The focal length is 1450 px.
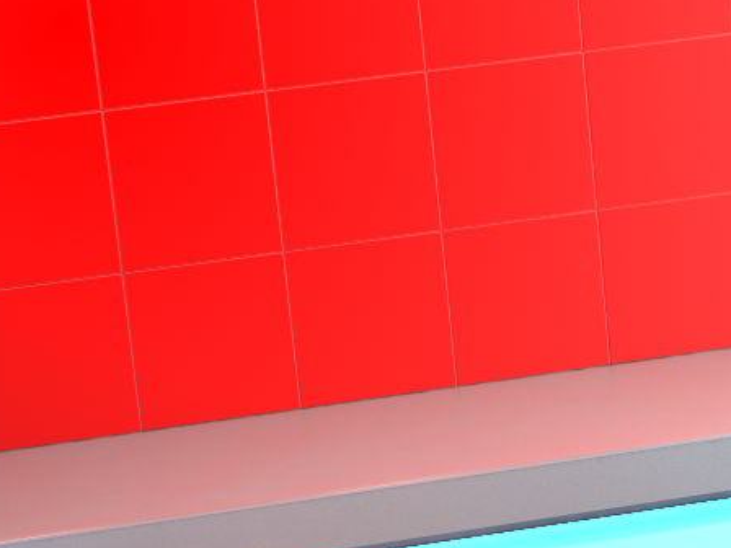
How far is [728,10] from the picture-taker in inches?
182

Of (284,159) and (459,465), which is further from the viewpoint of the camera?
(284,159)

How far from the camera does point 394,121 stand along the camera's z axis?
446cm

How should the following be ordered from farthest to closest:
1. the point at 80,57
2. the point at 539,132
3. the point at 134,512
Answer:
the point at 539,132
the point at 80,57
the point at 134,512

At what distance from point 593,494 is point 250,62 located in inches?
62.5

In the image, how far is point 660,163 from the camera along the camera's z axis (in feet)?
15.3

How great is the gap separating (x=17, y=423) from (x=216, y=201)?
912mm

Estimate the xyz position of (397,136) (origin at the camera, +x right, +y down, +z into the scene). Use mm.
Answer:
(97, -425, 4471)

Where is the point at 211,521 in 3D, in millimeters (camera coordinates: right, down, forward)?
(-395, 630, 3724)

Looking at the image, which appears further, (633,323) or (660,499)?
(633,323)

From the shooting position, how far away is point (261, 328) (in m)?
4.49

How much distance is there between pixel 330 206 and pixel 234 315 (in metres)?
0.45

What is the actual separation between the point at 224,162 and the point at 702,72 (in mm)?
1529

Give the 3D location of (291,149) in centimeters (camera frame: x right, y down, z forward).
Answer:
(-23, -38, 441)

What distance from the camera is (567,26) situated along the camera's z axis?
4.52m

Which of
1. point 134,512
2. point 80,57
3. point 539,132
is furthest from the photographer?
point 539,132

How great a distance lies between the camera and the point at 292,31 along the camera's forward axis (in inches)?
171

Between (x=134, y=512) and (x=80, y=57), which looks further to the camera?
(x=80, y=57)

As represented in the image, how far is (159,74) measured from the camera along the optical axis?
14.1ft

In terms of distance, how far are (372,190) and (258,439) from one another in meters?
0.84

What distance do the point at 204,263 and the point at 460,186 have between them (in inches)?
32.7

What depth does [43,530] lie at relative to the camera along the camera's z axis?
145 inches

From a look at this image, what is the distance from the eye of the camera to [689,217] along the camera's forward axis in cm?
471
